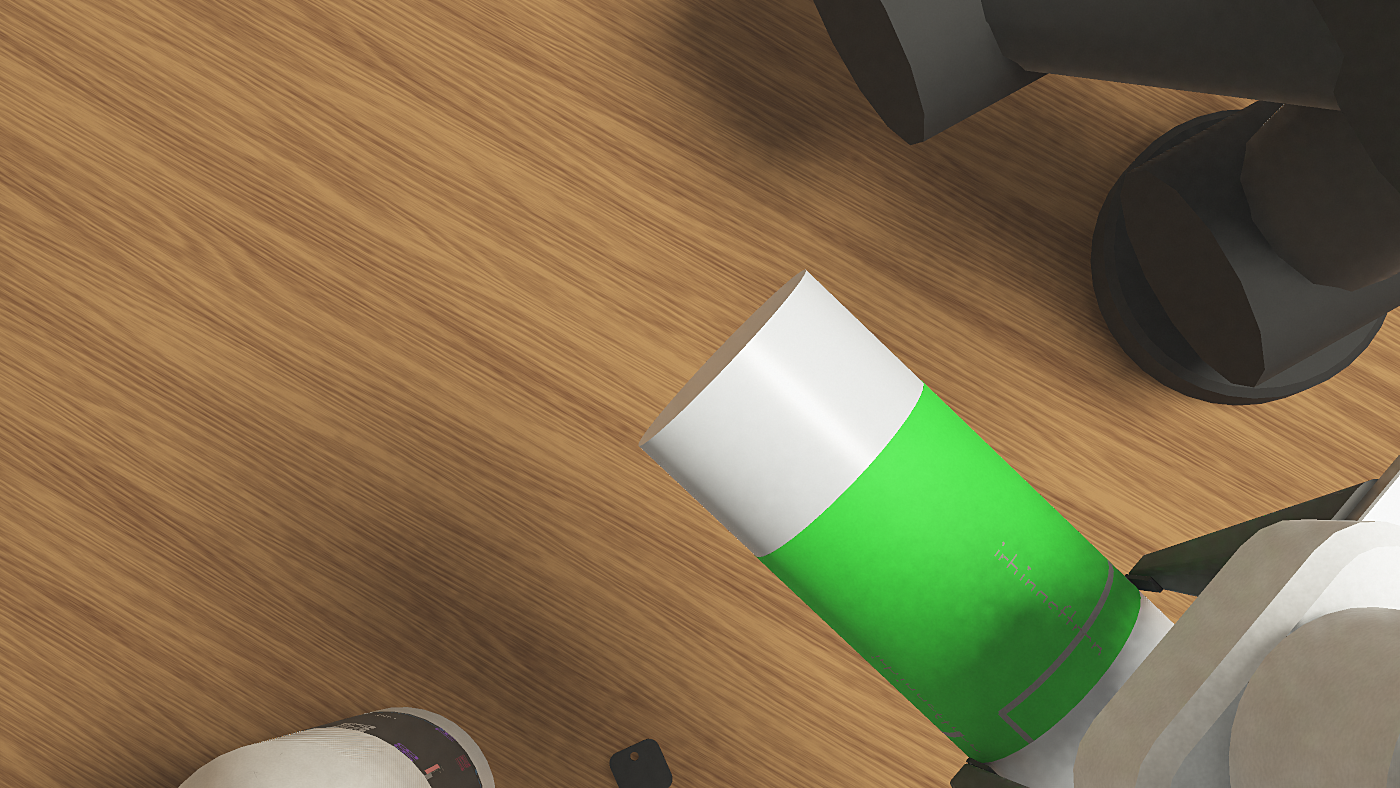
Camera distance of pixel 1119,328 (centimetres)? Answer in JSON.
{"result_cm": 81.2}
pixel 904,717 vs pixel 910,694, which is further away
Answer in JSON.
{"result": "pixel 904,717"}
How much farther away does pixel 786,629 sit than pixel 1346,94 (centimetres)? Answer in JSON.
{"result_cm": 29.0}
does pixel 264,126 sit closer to the lens than pixel 675,423 does
Answer in JSON.
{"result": false}
